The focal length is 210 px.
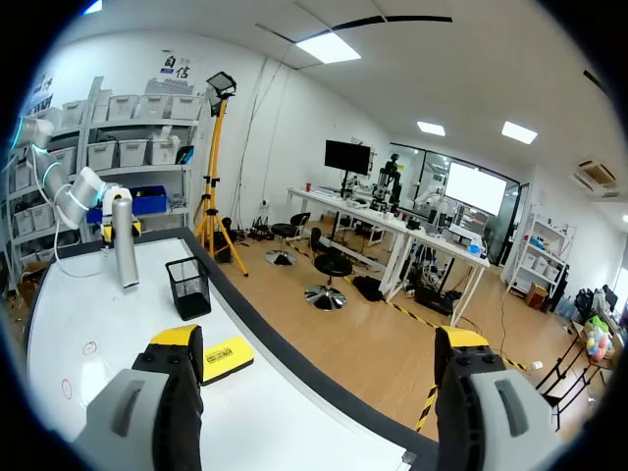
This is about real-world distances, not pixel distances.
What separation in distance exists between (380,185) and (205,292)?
3146mm

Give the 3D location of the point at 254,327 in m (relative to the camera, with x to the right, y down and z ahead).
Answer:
(-0.130, 0.175, 0.377)

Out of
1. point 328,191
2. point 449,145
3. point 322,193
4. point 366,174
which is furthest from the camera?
point 449,145

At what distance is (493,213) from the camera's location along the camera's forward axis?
1414 millimetres

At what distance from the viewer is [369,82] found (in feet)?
8.351

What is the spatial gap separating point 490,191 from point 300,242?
2.484 metres

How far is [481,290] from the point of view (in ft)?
8.168

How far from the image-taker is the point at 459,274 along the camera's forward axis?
3021mm

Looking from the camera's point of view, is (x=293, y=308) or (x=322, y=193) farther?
(x=322, y=193)

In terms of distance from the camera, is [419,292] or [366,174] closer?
[419,292]

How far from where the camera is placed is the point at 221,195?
2.419m

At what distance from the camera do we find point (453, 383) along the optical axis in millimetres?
47

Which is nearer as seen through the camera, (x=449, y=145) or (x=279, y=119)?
(x=279, y=119)

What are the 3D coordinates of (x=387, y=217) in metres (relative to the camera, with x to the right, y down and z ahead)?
(0.667, -0.224, 1.944)

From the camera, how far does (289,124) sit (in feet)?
9.105

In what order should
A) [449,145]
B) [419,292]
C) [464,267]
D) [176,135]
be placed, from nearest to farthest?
[176,135] → [419,292] → [464,267] → [449,145]

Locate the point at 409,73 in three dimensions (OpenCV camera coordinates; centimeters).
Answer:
(121.8, -224.6, 189.5)

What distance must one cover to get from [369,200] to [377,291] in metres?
1.436

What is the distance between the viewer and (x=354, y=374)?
3.564ft

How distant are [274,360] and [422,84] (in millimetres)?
3396

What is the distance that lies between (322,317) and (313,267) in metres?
0.835

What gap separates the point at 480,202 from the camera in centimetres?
149.0

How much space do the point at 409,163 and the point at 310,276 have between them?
462.9cm
